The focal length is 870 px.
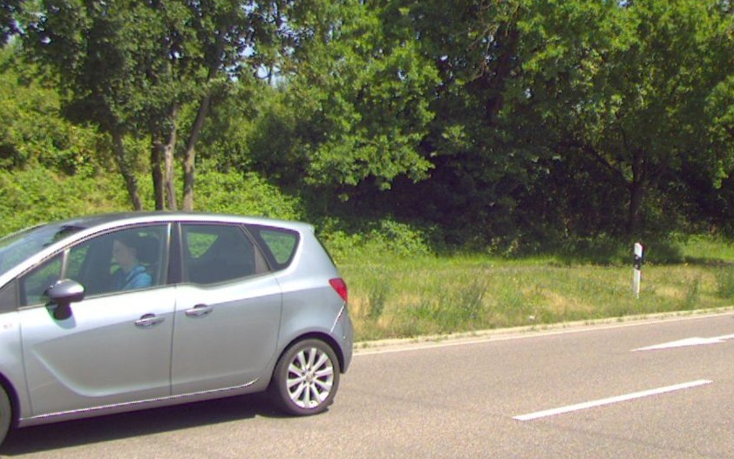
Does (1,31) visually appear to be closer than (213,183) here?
Yes

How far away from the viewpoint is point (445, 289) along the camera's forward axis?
15.0 metres

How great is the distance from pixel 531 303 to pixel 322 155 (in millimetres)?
9705

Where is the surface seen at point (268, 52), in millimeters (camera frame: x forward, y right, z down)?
(13053, -1467, -2565)

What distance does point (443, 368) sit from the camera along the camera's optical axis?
9.27 metres

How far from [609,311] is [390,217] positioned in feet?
42.5

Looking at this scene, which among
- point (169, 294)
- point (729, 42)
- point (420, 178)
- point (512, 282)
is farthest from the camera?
point (420, 178)

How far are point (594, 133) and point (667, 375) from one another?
1052 inches

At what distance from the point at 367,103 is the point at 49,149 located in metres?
8.93

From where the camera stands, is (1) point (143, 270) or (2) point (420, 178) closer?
(1) point (143, 270)

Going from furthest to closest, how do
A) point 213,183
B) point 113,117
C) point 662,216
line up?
point 662,216 → point 213,183 → point 113,117

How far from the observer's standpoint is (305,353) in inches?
275

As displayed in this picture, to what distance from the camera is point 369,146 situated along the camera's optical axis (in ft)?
78.0

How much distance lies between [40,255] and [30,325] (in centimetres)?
45

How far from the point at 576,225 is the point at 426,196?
8.64 metres

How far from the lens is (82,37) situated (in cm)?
1113

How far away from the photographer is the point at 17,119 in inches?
863

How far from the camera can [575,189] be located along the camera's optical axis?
122ft

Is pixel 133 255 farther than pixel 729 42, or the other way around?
pixel 729 42

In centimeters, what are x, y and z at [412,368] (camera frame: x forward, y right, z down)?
(930, 50, 144)

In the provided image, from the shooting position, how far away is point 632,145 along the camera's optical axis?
34126 millimetres

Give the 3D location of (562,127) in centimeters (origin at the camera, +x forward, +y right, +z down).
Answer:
(3164, 721, -359)

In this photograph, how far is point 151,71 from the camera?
12167 millimetres
